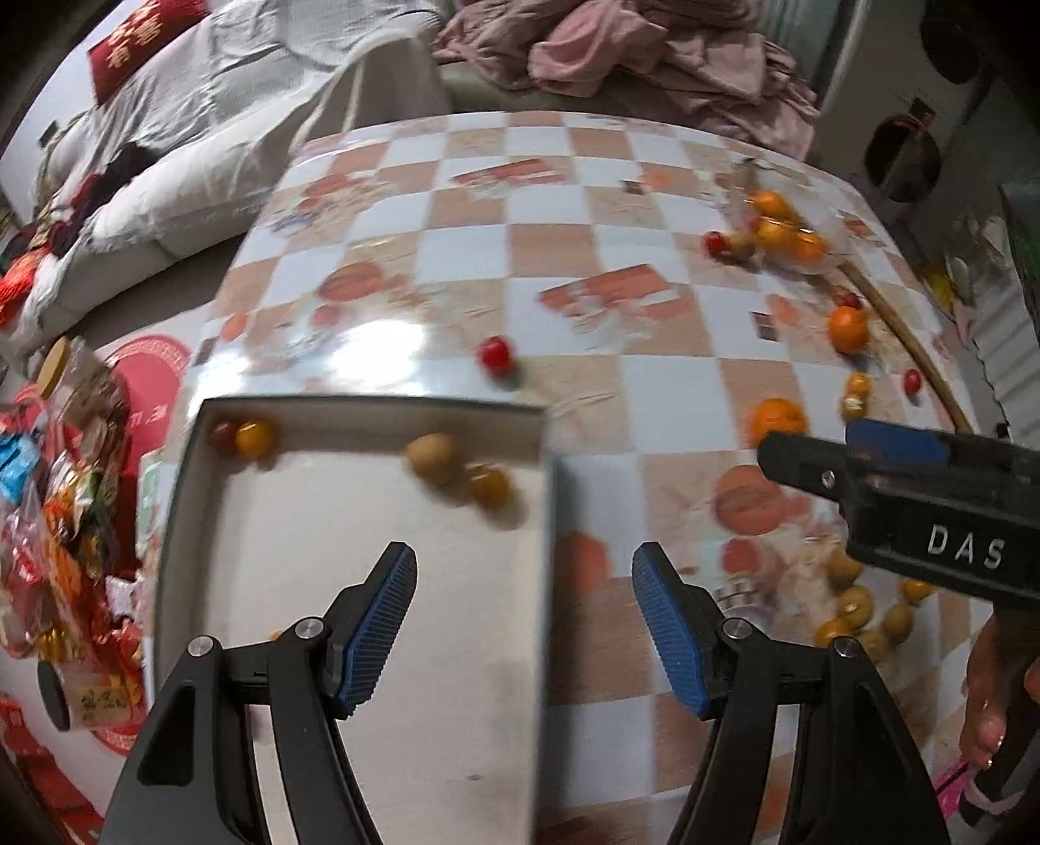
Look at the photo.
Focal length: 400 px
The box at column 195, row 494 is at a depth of 18 cm.
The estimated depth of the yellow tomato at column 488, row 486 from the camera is 18 cm.
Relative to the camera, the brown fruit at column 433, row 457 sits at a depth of 18 cm.
